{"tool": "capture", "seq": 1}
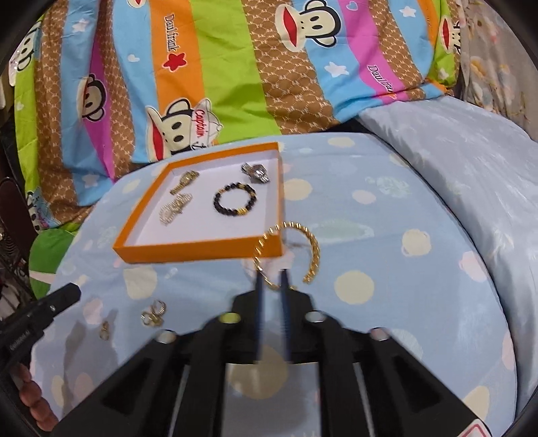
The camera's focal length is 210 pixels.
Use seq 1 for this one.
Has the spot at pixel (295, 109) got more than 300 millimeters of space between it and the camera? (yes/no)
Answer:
yes
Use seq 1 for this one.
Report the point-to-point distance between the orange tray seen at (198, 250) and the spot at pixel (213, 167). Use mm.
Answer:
205 millimeters
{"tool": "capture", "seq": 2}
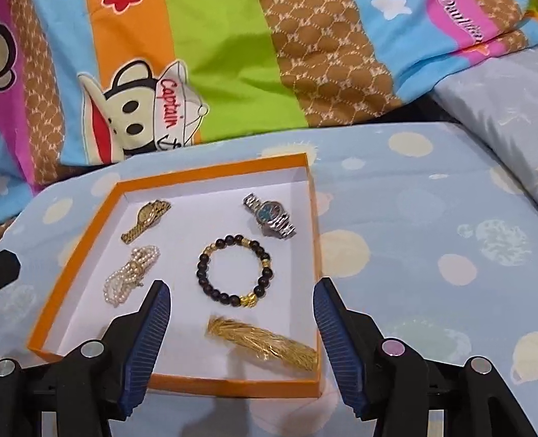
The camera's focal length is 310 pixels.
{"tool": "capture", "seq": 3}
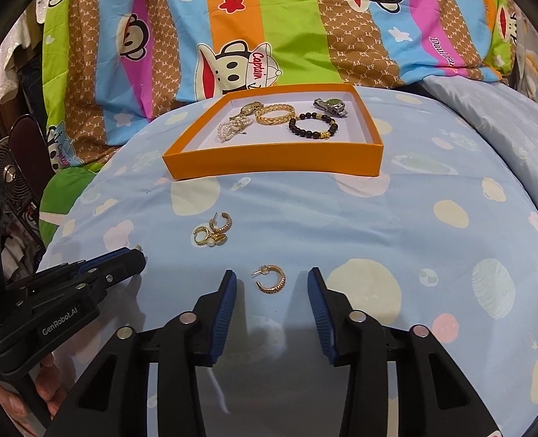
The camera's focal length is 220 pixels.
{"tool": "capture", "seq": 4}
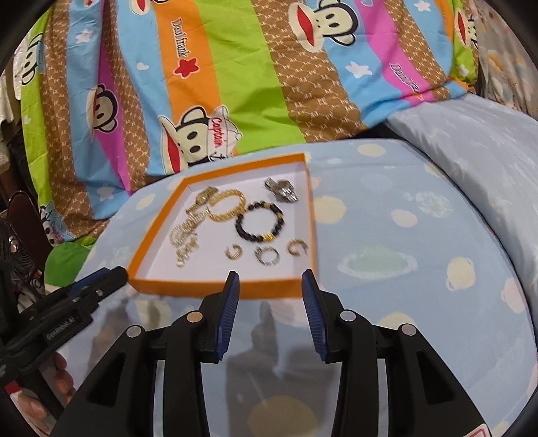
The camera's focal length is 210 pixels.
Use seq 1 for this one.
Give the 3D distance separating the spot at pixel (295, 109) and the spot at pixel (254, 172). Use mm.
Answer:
245 millimeters
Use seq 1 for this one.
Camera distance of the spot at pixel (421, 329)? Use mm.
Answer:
121 millimeters
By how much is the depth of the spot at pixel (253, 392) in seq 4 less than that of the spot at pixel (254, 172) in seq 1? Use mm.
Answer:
172 millimeters
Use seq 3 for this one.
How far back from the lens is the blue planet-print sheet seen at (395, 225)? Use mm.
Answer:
137 millimeters
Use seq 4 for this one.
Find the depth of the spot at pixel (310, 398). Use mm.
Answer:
105 millimeters
